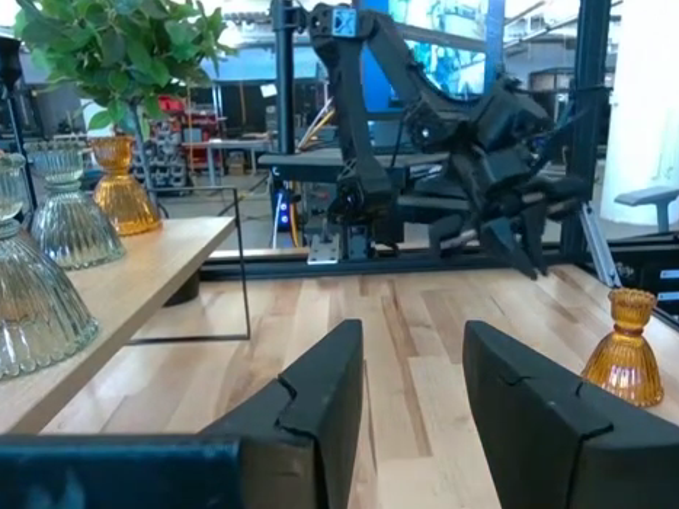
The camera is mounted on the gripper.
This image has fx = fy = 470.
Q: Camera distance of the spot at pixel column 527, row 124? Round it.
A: 19 inches.
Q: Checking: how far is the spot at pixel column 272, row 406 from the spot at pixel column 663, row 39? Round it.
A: 118 inches.
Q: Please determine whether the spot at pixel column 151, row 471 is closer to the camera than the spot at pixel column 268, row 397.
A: Yes.
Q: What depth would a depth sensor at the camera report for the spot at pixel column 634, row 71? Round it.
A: 95 inches.
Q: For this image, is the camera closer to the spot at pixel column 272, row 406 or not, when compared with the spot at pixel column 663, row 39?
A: Yes.
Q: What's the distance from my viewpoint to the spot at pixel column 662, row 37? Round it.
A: 90 inches.
